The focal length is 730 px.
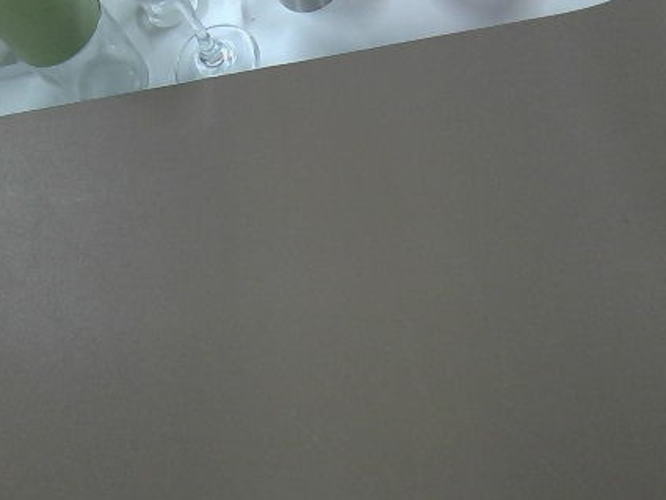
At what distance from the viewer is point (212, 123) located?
1.504 feet

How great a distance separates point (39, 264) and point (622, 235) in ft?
1.110

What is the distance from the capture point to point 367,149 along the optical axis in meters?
0.430

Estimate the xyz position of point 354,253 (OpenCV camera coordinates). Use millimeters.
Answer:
(12, 2, 409)

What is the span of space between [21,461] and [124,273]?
0.120 m

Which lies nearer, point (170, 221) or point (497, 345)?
point (497, 345)

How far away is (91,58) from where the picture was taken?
20.84 inches

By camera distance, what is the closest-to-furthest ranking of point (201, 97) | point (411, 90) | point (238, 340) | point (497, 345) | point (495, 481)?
1. point (495, 481)
2. point (497, 345)
3. point (238, 340)
4. point (411, 90)
5. point (201, 97)

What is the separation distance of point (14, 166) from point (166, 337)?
0.167 meters

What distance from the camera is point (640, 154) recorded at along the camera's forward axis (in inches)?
15.58

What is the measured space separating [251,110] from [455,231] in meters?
0.150

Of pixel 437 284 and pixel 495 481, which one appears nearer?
pixel 495 481

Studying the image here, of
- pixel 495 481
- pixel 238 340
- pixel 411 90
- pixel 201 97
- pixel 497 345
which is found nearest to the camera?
pixel 495 481

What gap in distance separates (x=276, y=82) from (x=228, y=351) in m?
0.172

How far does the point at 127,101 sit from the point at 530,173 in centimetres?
25.9

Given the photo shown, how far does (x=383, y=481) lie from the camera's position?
362 mm

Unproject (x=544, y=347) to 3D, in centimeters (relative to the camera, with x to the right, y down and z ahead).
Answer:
(10.8, 4.9, 37.0)

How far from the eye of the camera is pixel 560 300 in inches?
14.83

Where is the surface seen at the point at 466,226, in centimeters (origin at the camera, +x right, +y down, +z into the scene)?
(7.3, -1.3, 40.1)

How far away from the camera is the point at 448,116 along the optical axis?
1.401 feet

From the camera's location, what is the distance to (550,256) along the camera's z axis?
1.266ft

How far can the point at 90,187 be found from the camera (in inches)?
18.12

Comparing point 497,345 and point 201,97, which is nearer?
point 497,345
